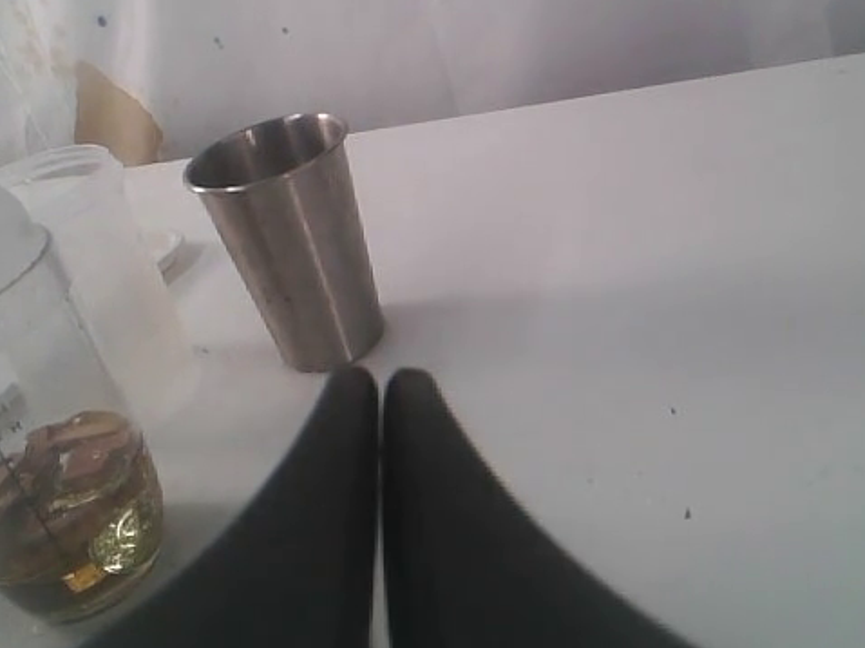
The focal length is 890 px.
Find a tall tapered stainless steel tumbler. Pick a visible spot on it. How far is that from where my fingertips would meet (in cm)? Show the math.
Where the fingertips would meet: at (379, 470), depth ≈ 12.0 cm
Tall tapered stainless steel tumbler: at (274, 185), depth ≈ 41.4 cm
Ahead = object depth - fingertip depth = 41.4 - 12.0 = 29.4 cm
Right of the fingertips ≈ -4.5 cm
Down from the fingertips ≈ -4.9 cm
Total distance = sqrt(ahead^2 + right^2 + down^2) = sqrt(29.4^2 + (-4.5)^2 + (-4.9)^2) = 30.1 cm
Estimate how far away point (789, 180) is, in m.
0.53
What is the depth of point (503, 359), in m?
0.45
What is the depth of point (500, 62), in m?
0.79
